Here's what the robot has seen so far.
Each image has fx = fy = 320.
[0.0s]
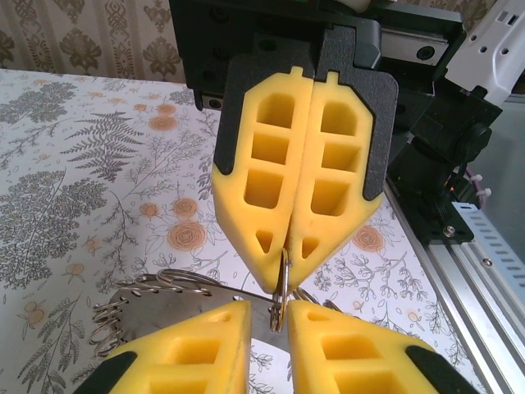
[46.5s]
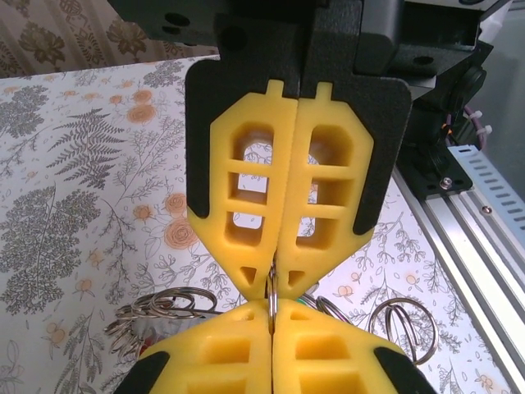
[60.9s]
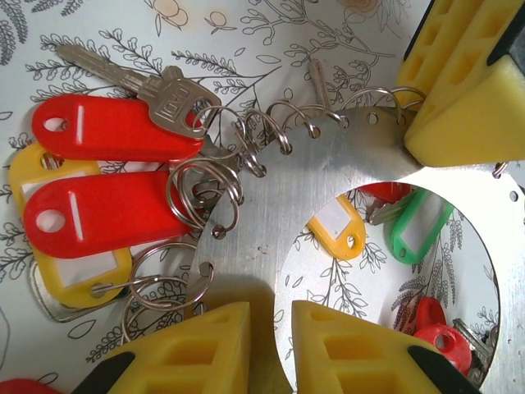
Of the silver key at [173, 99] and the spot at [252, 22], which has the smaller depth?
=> silver key at [173, 99]
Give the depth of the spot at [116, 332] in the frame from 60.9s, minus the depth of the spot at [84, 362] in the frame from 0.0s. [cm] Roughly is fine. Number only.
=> -15
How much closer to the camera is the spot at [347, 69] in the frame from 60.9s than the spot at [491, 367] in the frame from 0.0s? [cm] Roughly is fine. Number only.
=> 12
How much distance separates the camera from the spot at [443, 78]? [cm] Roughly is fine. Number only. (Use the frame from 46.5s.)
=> 31
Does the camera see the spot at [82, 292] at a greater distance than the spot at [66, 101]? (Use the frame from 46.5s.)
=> no
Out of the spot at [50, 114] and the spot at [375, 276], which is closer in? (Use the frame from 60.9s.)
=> spot at [50, 114]
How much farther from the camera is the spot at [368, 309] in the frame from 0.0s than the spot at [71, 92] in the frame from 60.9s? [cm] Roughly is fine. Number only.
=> 20
